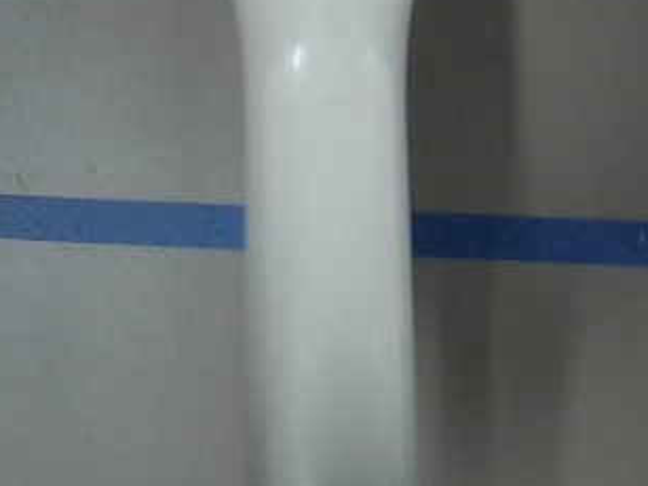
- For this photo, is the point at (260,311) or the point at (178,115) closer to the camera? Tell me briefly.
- The point at (260,311), it seems.
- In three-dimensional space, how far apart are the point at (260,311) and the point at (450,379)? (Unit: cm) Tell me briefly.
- Estimated: 9.7 centimetres.
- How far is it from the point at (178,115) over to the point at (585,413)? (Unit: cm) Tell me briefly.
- roughly 11.1 centimetres
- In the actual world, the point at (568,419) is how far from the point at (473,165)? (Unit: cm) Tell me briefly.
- Straight line: 6.2 centimetres.
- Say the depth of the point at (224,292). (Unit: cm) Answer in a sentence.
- It's 21.3 centimetres away.
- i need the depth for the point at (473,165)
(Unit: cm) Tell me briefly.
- Somewhere near 20.8 centimetres.
